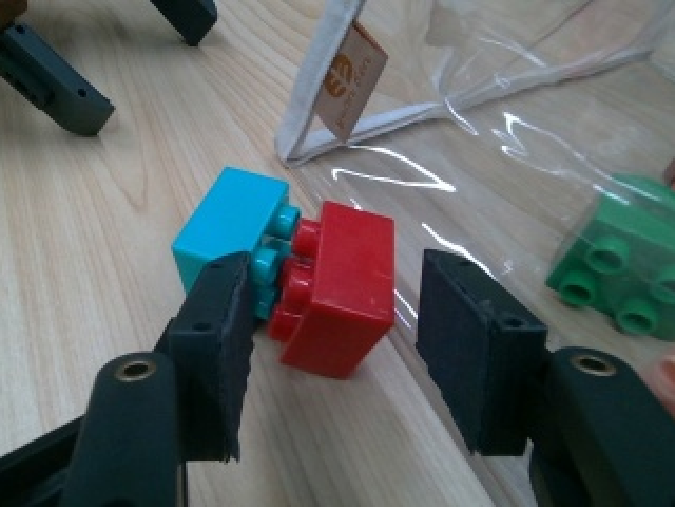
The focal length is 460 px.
To push the red block at pixel (332,315) away from the teal brick at pixel (652,260), which side of the red block at pixel (332,315) does my hand go on, left or right, from the camera's view?
Answer:
Right
To shift a zoomed-in viewing window from the red block at pixel (332,315) over to the teal brick at pixel (652,260), would the window move right or left?
Answer:
Right
